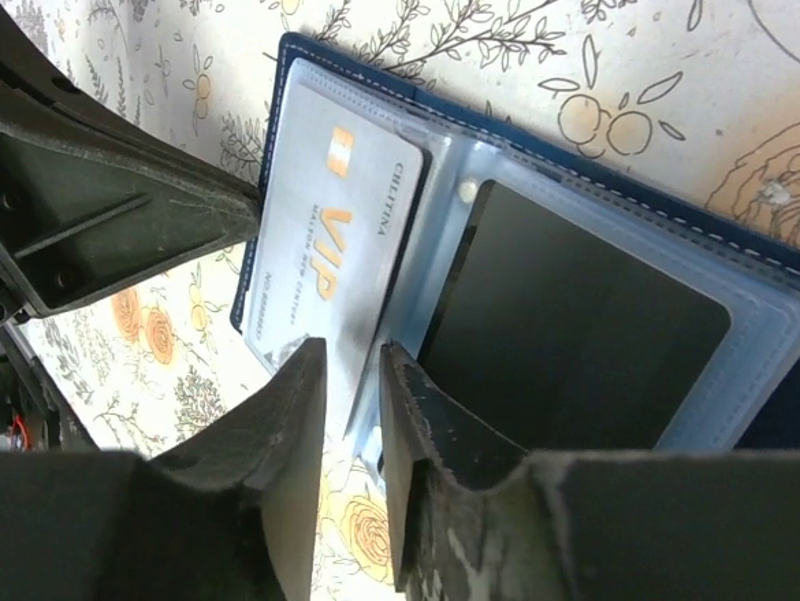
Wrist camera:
1. Is the separation between the card holder at pixel 795,300 and the tool tip below 8.1 in? Reply YES or NO.
YES
2. Still short of the silvery VIP card at pixel 348,169 after the jaws advance 3 in straight ahead? Reply YES or NO.
NO
